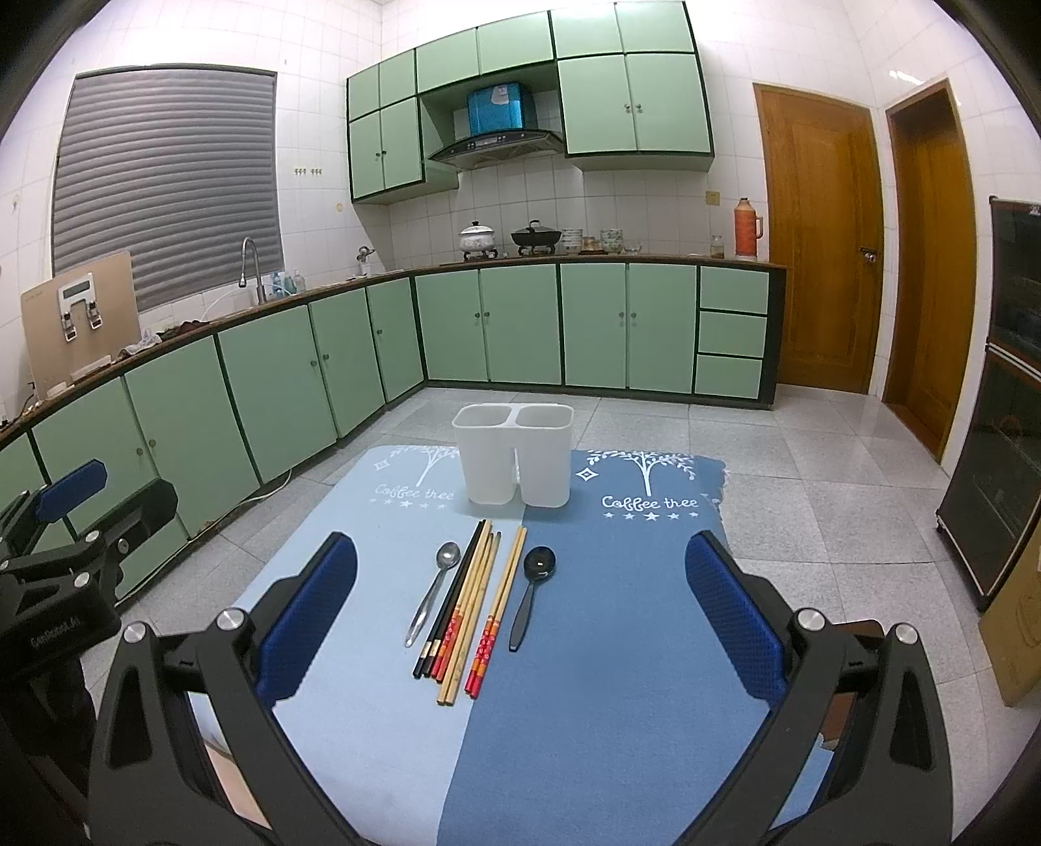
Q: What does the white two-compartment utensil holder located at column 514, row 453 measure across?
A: 145 mm
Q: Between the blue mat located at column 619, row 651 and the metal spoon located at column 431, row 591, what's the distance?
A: 207 mm
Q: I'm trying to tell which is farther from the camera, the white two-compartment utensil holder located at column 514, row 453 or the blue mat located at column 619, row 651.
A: The white two-compartment utensil holder
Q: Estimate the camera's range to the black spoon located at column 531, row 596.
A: 388 mm
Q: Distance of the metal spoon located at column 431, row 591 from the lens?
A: 401 mm
